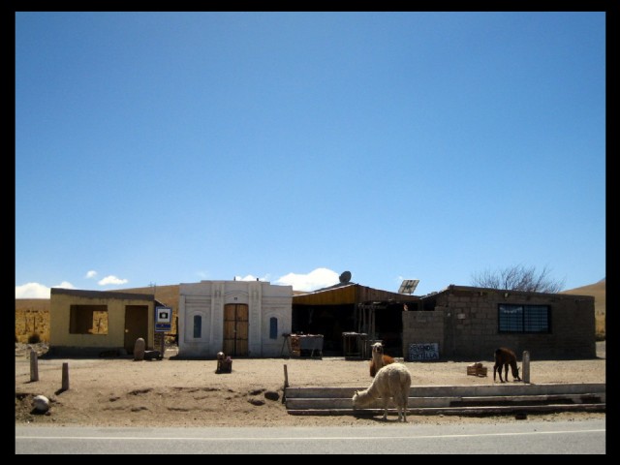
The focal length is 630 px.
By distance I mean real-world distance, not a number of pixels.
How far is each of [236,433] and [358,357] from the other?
1628 centimetres

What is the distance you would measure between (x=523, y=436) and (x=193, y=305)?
20.0m

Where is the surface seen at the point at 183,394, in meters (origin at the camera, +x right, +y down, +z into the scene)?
(-3.24, 4.16, 16.08)

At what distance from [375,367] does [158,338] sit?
1424 centimetres

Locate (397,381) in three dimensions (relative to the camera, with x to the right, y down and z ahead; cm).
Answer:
(200, 340, 1435)

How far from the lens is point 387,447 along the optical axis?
10281 mm

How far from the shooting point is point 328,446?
10.4m

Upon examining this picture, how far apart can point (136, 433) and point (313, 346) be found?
1670 centimetres

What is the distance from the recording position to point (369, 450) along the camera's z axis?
994cm

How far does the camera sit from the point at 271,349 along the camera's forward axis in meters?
29.4

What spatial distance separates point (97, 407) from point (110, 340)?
14.8 meters

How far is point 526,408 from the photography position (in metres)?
15.9

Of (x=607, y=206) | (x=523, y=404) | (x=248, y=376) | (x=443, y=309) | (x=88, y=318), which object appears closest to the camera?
(x=607, y=206)

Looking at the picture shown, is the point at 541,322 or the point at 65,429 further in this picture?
the point at 541,322

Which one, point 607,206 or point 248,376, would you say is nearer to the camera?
point 607,206

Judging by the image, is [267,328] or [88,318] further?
[88,318]

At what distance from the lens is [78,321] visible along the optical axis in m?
33.9

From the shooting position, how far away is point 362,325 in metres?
33.2

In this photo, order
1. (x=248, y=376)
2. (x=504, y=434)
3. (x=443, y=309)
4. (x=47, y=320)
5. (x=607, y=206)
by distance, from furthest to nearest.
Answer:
(x=47, y=320) → (x=443, y=309) → (x=248, y=376) → (x=504, y=434) → (x=607, y=206)

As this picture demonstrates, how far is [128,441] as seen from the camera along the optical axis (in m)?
10.9

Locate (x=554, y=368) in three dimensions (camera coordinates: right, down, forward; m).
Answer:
(9.32, 5.19, 23.92)

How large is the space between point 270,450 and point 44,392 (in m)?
8.33

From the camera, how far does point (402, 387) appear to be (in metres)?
14.4
